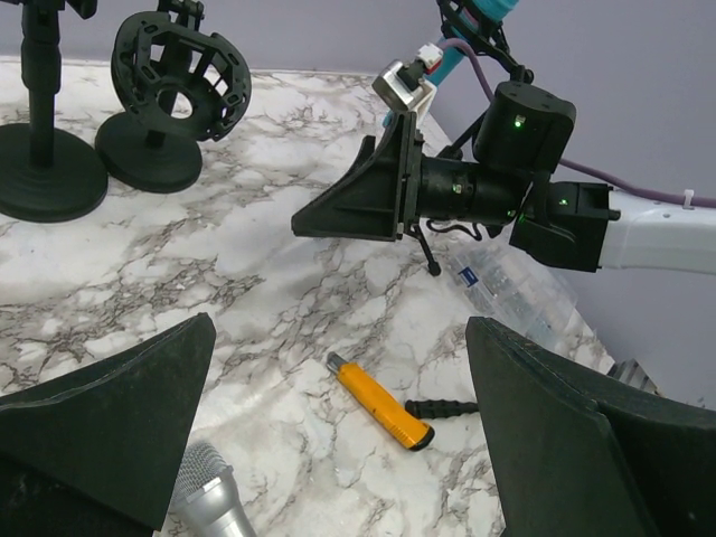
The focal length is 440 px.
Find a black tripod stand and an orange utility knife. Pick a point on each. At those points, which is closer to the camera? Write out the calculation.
Black tripod stand: pixel (53, 176), depth ~ 40.4 cm
Orange utility knife: pixel (414, 433), depth ~ 46.3 cm
Depths: 40.4 < 46.3
Closer to the camera: black tripod stand
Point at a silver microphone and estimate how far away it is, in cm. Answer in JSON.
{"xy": [205, 498], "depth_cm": 31.5}
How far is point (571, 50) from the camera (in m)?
0.743
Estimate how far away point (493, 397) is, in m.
0.122
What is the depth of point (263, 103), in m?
0.647
